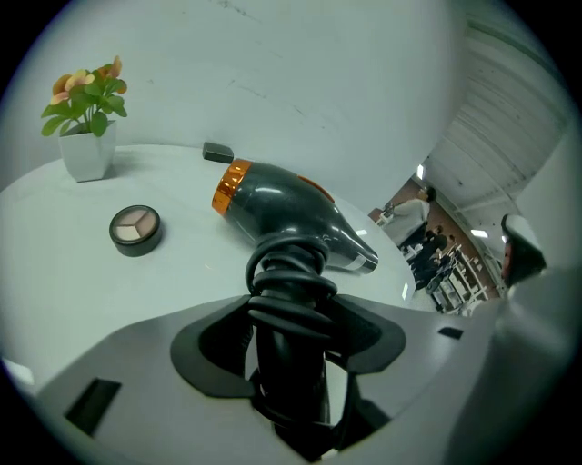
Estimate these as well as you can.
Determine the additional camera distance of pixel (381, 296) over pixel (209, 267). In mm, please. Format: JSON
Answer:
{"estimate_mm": 99}
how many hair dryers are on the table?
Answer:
just one
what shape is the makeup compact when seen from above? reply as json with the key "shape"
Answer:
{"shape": "round"}
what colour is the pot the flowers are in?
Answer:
white
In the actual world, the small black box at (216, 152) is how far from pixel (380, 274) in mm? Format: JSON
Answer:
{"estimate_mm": 445}
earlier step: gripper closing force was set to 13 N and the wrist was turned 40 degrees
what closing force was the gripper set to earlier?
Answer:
13 N
